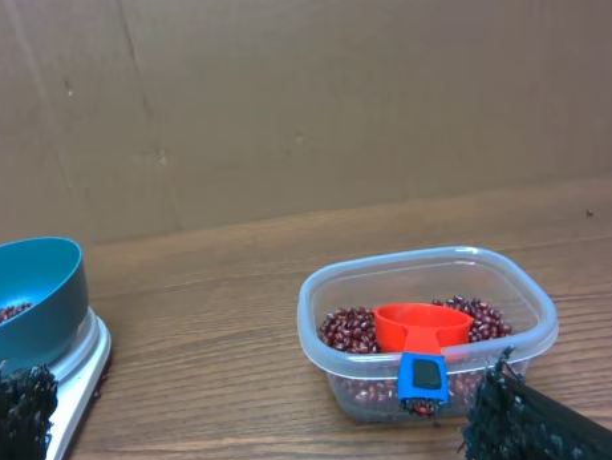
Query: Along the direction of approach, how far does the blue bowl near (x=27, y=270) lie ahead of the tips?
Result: Estimated 30.3 cm.
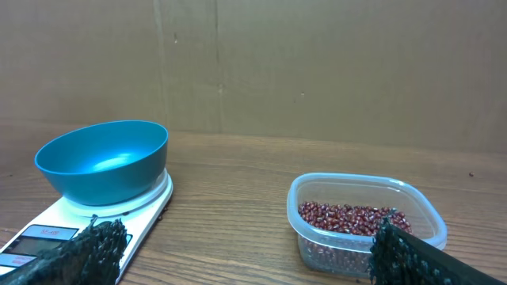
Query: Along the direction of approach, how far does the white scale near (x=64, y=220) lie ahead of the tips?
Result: Estimated 18.7 cm.
